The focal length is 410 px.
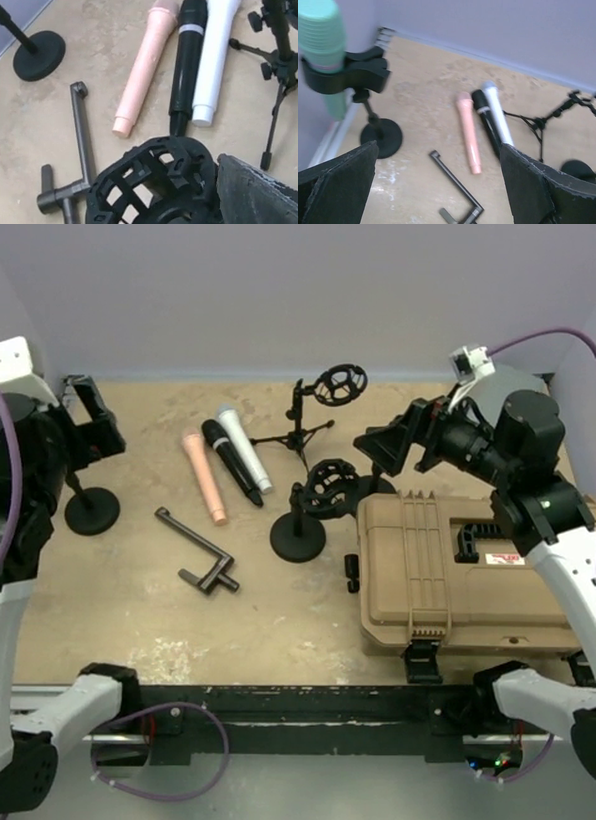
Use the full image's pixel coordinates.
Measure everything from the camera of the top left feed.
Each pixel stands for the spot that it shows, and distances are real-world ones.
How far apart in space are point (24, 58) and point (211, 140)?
15.45 inches

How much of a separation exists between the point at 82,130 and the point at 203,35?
0.746 ft

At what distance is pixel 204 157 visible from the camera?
297 mm

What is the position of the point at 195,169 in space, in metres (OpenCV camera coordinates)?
(0.032, 0.040, 0.296)

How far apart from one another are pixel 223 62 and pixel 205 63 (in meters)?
0.03

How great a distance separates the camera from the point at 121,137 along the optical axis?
0.60 m

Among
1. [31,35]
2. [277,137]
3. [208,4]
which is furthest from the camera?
[31,35]

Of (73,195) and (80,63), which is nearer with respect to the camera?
(73,195)

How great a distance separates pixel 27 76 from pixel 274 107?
16.95 inches

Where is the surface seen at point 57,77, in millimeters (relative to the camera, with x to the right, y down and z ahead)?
(-162, -61, 706)

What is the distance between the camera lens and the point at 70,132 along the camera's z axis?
637 millimetres

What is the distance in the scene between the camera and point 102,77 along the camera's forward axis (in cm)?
66.9

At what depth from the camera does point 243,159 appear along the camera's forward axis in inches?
20.60

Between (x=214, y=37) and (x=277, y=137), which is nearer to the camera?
(x=277, y=137)

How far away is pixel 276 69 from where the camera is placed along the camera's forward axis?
1.635 feet

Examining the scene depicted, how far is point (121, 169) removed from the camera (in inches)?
12.04

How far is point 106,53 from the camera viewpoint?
0.69 metres

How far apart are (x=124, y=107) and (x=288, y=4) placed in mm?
295

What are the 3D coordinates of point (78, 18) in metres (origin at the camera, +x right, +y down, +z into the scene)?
(-0.136, -0.180, 0.766)

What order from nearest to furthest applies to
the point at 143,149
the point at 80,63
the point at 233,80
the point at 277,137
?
the point at 143,149 → the point at 277,137 → the point at 233,80 → the point at 80,63

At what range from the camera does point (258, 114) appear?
0.55 metres

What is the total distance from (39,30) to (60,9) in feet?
0.20
